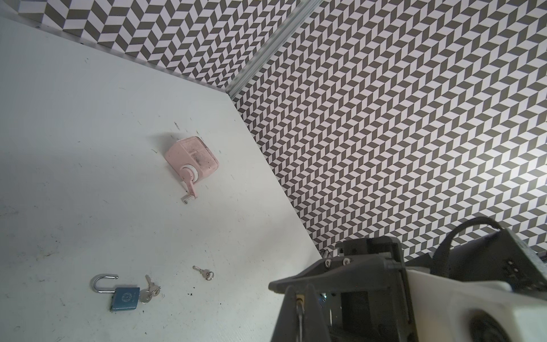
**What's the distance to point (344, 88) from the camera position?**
approximately 653 millimeters

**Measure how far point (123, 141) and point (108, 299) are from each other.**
approximately 238 millimeters

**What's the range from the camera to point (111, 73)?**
approximately 375 millimeters

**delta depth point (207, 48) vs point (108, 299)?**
approximately 322 millimeters

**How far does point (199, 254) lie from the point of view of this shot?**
approximately 351 millimeters

